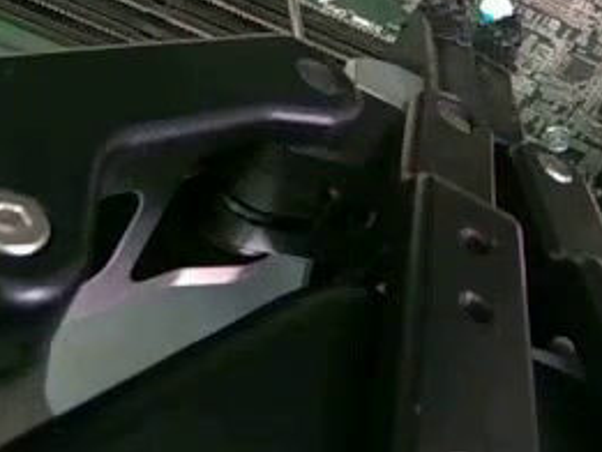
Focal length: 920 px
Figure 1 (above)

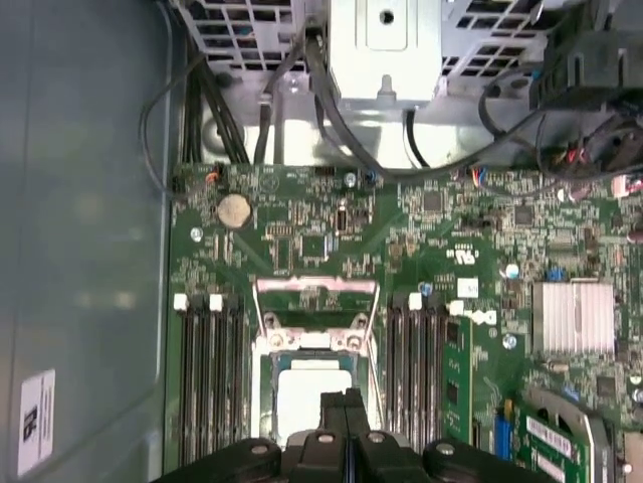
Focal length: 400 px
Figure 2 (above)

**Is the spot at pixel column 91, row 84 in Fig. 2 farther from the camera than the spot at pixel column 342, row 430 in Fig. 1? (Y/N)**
Y

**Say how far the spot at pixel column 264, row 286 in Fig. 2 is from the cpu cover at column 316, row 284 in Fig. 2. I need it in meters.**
0.032 metres

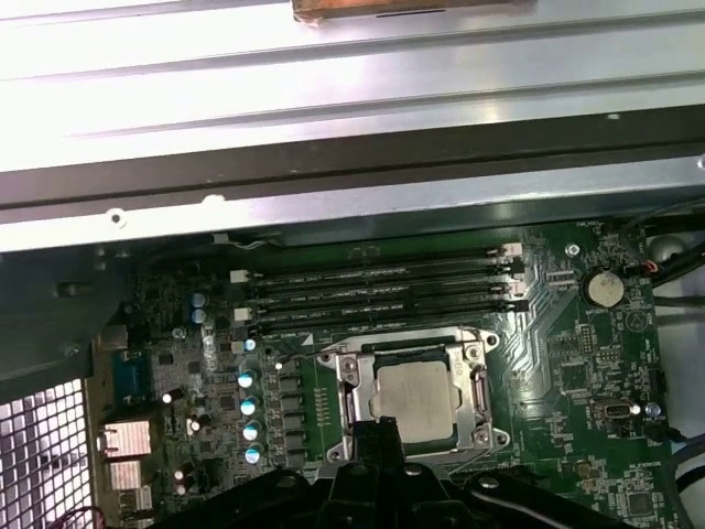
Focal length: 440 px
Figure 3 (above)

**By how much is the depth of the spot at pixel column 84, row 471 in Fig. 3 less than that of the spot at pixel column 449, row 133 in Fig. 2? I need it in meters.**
0.060 metres

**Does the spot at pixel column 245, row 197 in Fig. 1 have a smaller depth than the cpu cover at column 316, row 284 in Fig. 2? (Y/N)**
Y

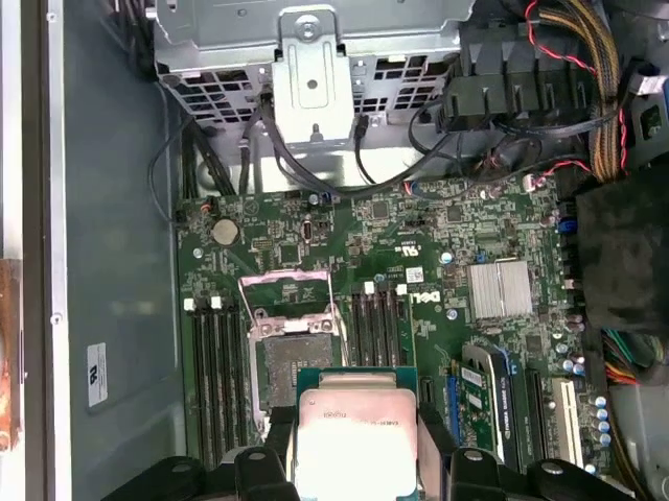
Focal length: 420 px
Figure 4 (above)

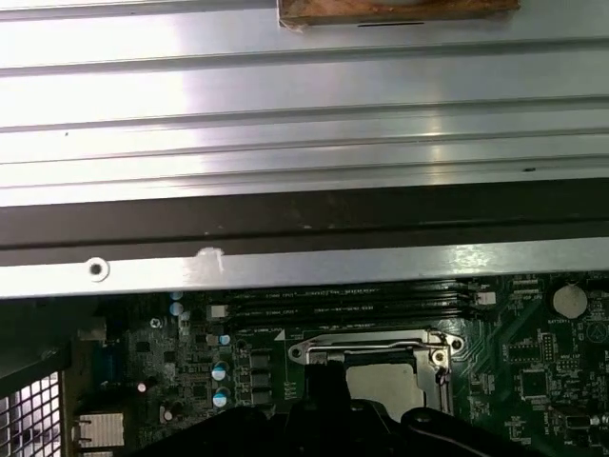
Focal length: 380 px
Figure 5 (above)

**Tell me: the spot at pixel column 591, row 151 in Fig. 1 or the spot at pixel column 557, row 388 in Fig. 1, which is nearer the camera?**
The spot at pixel column 557, row 388 in Fig. 1

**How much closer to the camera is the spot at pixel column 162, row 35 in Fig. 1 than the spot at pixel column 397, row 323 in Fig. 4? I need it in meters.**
0.077 metres

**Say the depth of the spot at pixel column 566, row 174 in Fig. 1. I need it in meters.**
0.121 metres

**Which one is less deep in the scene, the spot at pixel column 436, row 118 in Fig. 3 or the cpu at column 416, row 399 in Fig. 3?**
The cpu at column 416, row 399 in Fig. 3

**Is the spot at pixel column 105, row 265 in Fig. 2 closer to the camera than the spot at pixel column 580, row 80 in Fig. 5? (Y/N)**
Y

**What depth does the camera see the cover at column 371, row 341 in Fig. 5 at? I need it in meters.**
0.219 metres

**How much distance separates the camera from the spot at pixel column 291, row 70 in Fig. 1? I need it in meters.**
0.109 metres

